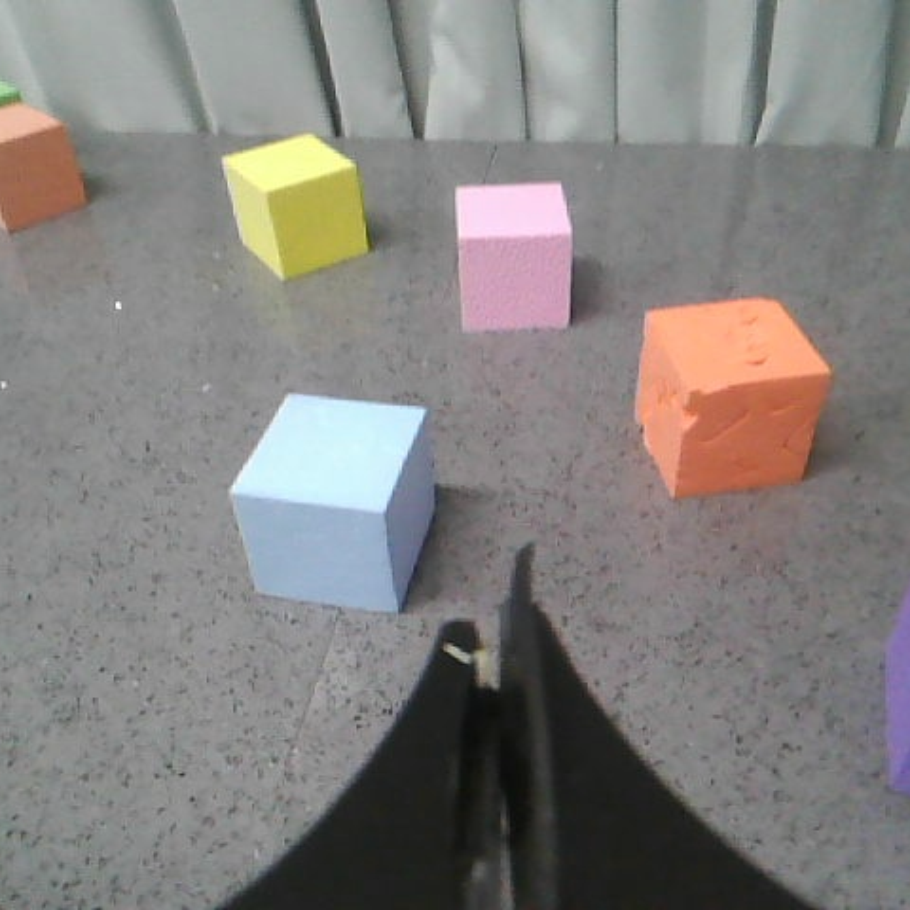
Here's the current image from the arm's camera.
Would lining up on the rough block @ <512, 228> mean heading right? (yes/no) Yes.
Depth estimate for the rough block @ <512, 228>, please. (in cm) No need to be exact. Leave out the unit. 49
